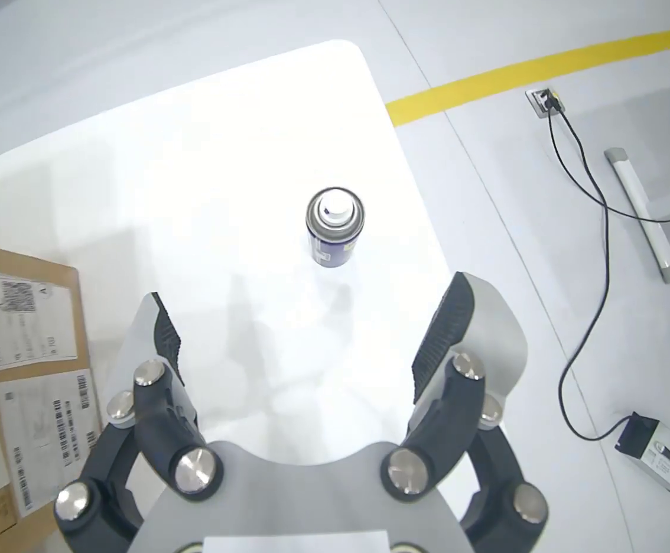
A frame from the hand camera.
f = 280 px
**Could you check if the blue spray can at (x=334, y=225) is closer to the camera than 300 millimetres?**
yes

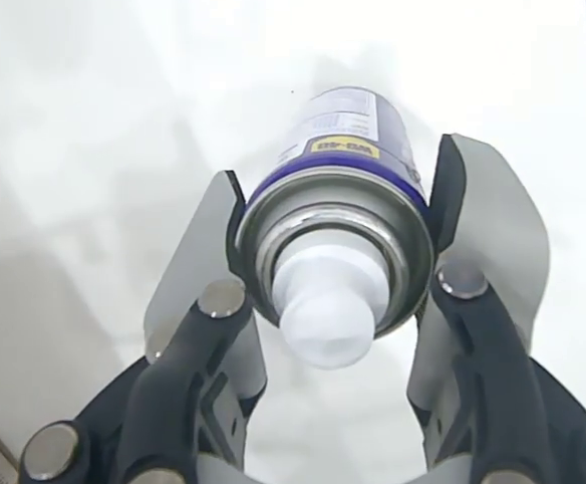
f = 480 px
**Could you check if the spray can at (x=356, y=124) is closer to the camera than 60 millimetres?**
no

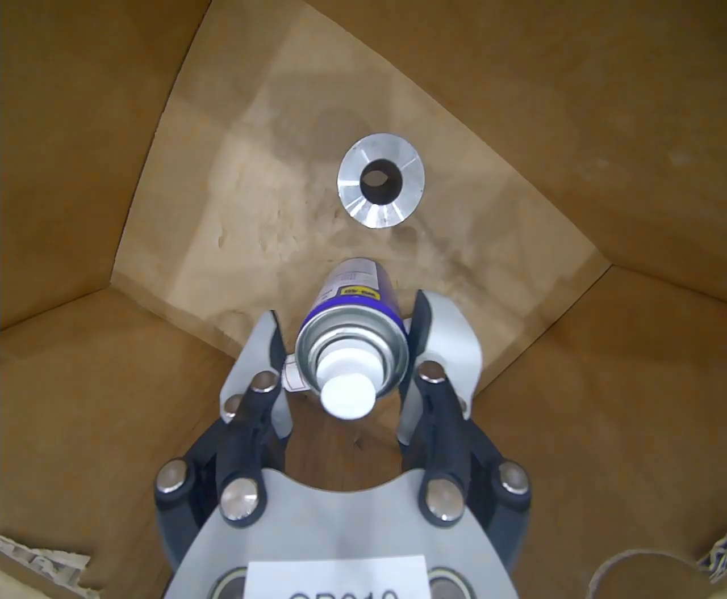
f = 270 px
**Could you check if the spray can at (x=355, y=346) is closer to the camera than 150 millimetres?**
yes

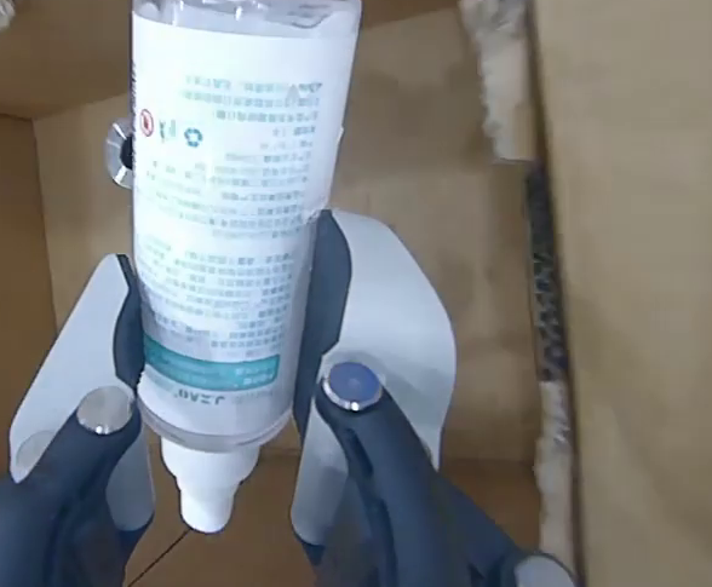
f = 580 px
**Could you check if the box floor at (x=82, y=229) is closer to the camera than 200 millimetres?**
no

